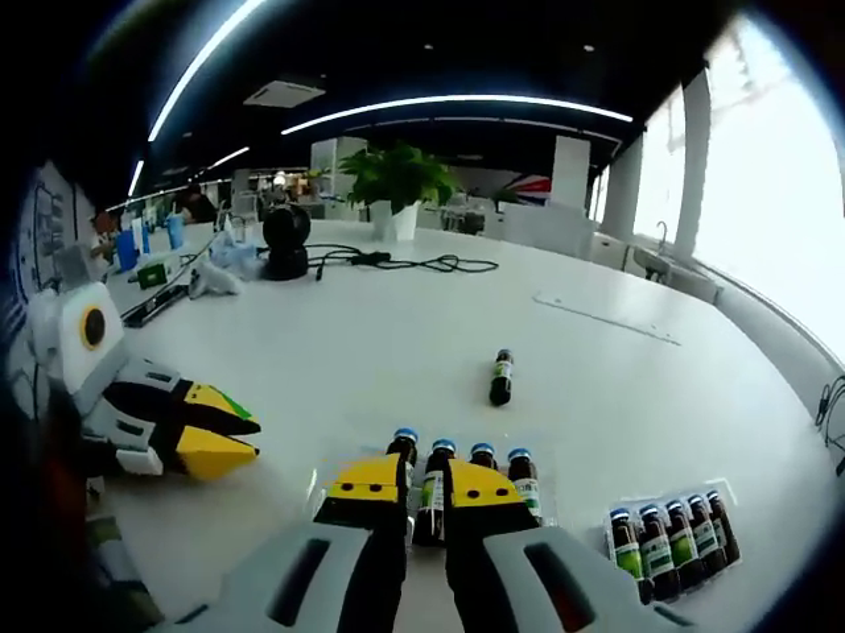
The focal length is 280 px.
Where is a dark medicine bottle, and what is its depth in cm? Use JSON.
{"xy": [429, 530], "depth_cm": 10.9}
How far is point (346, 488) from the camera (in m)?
0.076
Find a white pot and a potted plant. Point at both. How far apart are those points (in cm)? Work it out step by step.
White pot: pixel (391, 227), depth ≈ 83.3 cm
Potted plant: pixel (398, 178), depth ≈ 70.2 cm
Offset across the image ≈ 10.9 cm
Depth offset = 83.3 − 70.2 = 13.1 cm
Distance = √(offset across the image² + depth offset²) = √(10.9² + 13.1²) = 17.0 cm
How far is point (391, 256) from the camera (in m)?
0.651
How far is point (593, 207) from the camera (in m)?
4.933
